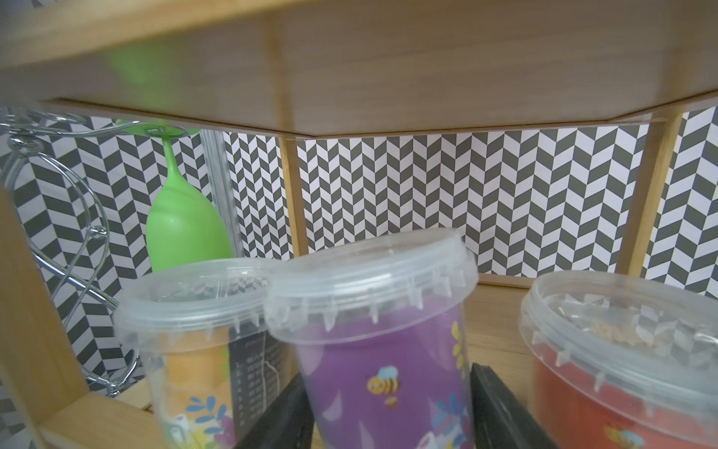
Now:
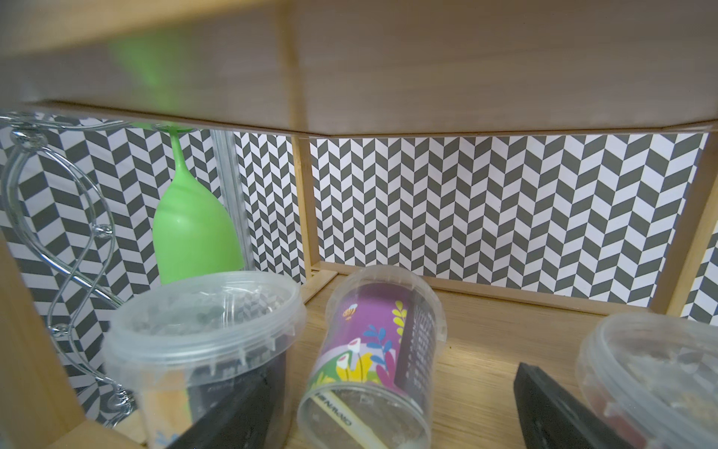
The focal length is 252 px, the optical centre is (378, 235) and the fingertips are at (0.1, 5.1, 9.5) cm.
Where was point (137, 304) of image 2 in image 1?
[141, 285]
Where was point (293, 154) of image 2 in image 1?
[281, 156]
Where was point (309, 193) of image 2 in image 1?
[298, 194]
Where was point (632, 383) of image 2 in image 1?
[556, 317]
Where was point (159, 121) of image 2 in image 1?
[154, 122]
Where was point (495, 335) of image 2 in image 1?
[470, 312]
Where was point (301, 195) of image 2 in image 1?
[290, 197]
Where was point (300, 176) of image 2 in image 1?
[288, 177]
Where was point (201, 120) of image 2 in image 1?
[194, 119]
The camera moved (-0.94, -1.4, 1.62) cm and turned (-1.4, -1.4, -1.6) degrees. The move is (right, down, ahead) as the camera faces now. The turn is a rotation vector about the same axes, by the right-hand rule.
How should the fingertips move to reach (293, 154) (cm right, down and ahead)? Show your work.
Match in image 1: (281, 156)
Lens distortion: small
With the camera's turn undone = (281, 156) rotated by (1.4, 1.4, 1.6) degrees = (290, 147)
Parallax in y = 147 - 154 = -7 px, too small to triangulate
Depth ≈ 25.6 cm
Right of the camera ≈ -8.7 cm
Down from the camera ≈ -7.8 cm
Offset = (right, down, depth) - fingertips = (-8.7, -7.8, 25.6) - (0.1, 5.1, 9.5) = (-8.8, -12.9, 16.1) cm
Between the fingers? no
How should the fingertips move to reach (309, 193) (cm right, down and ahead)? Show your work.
Match in image 1: (298, 194)
Lens distortion: small
With the camera's turn undone = (298, 194) rotated by (1.4, 1.4, 1.6) degrees = (306, 186)
Parallax in y = 186 - 193 = -7 px, too small to triangulate
Depth ≈ 27.2 cm
Right of the camera ≈ -7.5 cm
Down from the camera ≈ -4.3 cm
Offset = (right, down, depth) - fingertips = (-7.5, -4.3, 27.2) - (0.1, 5.1, 9.5) = (-7.6, -9.4, 17.7) cm
Between the fingers? no
